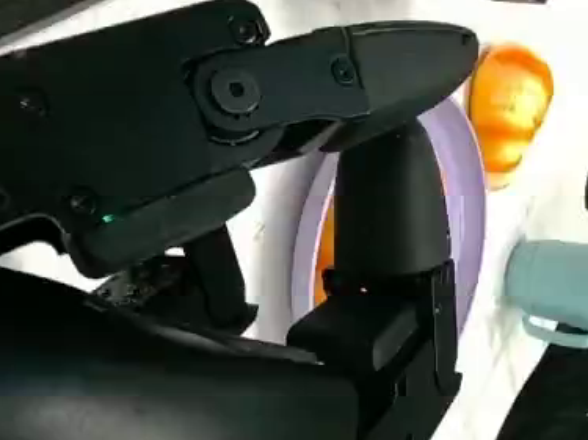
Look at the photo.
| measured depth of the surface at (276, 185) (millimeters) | 289 |
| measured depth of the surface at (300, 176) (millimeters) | 301 |
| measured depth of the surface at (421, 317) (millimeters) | 113 |
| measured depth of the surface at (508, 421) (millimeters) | 907 |
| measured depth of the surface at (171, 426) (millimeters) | 61 |
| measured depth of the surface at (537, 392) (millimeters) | 923 |
